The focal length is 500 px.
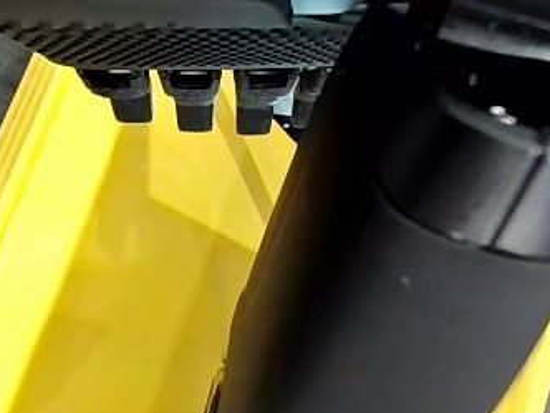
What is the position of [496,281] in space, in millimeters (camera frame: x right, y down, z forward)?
(24, 8, 58)

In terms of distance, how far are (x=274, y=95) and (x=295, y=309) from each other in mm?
95

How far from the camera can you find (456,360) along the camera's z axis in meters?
0.06

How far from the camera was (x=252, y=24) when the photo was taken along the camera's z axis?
0.06 meters

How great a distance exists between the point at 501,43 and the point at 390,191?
0.02m

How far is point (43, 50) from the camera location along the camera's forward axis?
0.258 ft

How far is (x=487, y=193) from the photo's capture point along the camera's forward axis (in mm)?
53

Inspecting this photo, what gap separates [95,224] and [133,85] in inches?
14.85

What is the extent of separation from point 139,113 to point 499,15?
13.8 cm

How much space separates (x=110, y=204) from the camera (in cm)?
49.8

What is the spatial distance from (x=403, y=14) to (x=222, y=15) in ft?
0.07

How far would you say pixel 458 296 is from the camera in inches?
2.33

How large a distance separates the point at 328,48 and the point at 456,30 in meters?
0.03

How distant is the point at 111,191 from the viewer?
0.49m

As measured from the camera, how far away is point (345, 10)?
0.197 ft

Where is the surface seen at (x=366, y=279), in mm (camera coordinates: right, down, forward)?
(11, 8, 61)

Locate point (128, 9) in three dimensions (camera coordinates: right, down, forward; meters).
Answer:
(-0.016, -0.022, 0.054)

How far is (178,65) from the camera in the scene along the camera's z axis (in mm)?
90
